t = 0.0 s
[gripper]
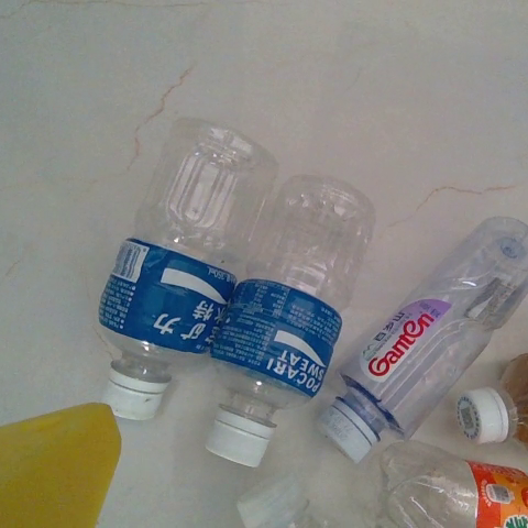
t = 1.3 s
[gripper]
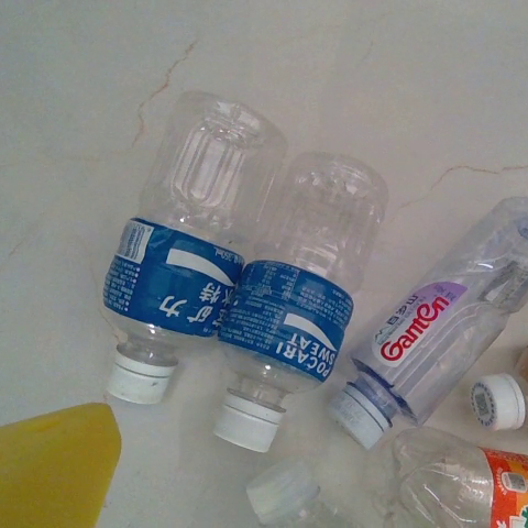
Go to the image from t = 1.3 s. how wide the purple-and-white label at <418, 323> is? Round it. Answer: Roughly 2 cm
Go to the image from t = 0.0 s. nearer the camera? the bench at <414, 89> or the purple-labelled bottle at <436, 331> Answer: The purple-labelled bottle
